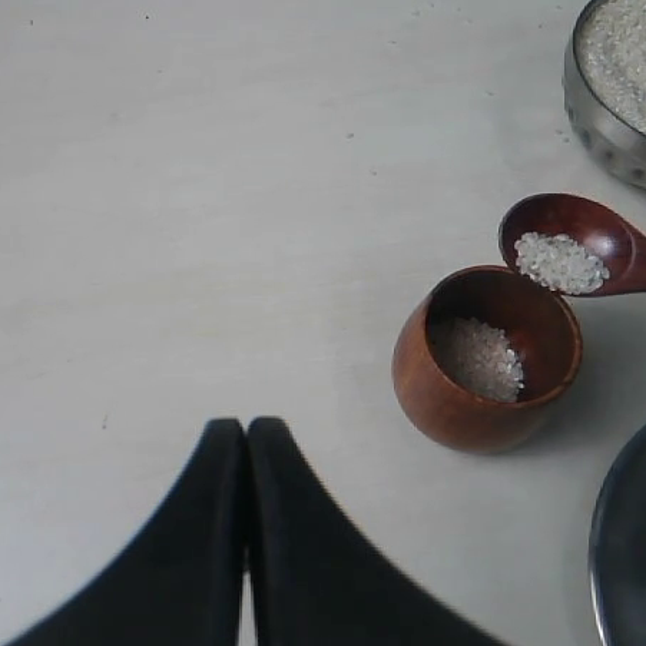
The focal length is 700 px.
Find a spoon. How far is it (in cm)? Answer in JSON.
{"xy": [642, 267], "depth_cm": 30.6}
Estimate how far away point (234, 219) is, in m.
0.428
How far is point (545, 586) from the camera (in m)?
0.326
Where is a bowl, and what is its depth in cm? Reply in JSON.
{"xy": [463, 420], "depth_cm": 30.7}
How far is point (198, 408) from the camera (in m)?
0.373
